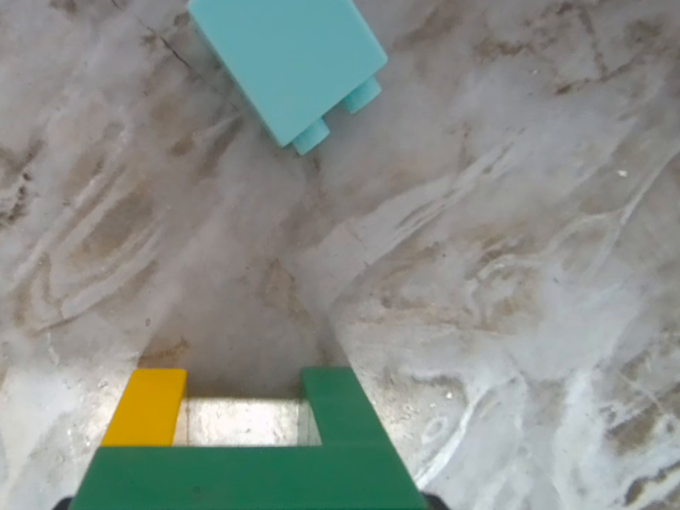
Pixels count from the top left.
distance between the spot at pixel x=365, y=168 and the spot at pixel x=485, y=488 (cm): 9.9
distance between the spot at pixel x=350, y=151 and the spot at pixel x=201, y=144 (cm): 4.1
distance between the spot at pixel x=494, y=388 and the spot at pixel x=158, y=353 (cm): 10.0
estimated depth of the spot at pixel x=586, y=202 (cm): 14.9
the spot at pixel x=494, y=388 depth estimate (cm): 15.4
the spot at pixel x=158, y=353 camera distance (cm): 13.3
